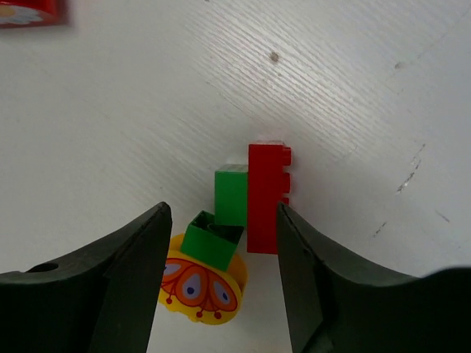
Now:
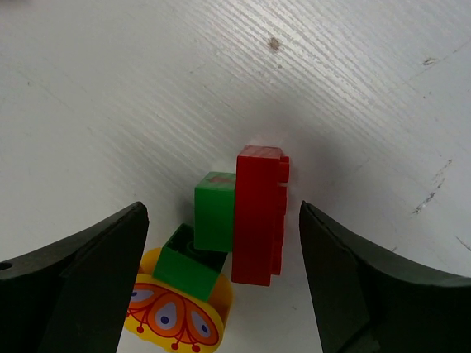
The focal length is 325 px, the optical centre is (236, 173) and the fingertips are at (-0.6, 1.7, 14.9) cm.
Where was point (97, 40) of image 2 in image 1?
[131, 61]
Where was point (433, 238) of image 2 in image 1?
[416, 212]
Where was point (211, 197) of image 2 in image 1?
[228, 179]
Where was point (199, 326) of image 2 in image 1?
[220, 295]
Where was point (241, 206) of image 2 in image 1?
[252, 189]
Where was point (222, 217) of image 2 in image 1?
[238, 196]
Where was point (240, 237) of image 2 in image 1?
[253, 212]
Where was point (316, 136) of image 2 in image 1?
[312, 130]
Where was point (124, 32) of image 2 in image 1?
[153, 53]
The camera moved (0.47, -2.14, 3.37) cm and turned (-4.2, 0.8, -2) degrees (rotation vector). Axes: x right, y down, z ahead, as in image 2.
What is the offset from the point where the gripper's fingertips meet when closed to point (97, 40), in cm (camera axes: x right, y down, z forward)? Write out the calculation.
Match in image 1: (131, 61)
Lens distortion: small
Without the rotation = (131, 61) rotated by (4.2, -0.8, 2) degrees = (127, 29)
Parallax in x = 127 - 97 = 30 px
Pixels from centre = 127 - 236 = -109 px
Depth = (focal length × move right - pixels from centre × move ahead) / parallax = (325 × 0.47 - (-109) × 3.37) / 30 = (152.75 - (-367.33)) / 30 = 520.08 / 30 = 17.3 cm
Right of the camera = (x - centre x) × depth / focal length = (97 - 236) × 17.3 / 325 = -7.4 cm
Down from the camera = (y - centre y) × depth / focal length = (40 - 173) × 17.3 / 325 = -7.1 cm
Offset = (right, down, depth) - fingertips = (-7.4, -7.1, 17.3) - (-0.6, 1.7, 14.9) = (-6.8, -8.8, 2.4) cm
Between the fingers? no
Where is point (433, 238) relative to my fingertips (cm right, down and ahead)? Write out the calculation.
Match in image 1: (416, 212)
Lens distortion: small
Without the rotation = (416, 212) rotated by (4.2, -0.8, 2) degrees = (408, 194)
Parallax in y = 194 - 238 = -44 px
Pixels from centre = 194 - 173 = 21 px
Depth = (focal length × move down - pixels from centre × move ahead) / parallax = (325 × (-2.14) - 21 × 3.37) / (-44) = (-695.5 - 70.77) / (-44) = -766.27 / (-44) = 17.4 cm
Right of the camera ≈ 10.7 cm
Down from the camera ≈ 3.5 cm
Offset = (right, down, depth) - fingertips = (10.7, 3.5, 17.4) - (-0.6, 1.7, 14.9) = (11.3, 1.8, 2.5) cm
Between the fingers? no
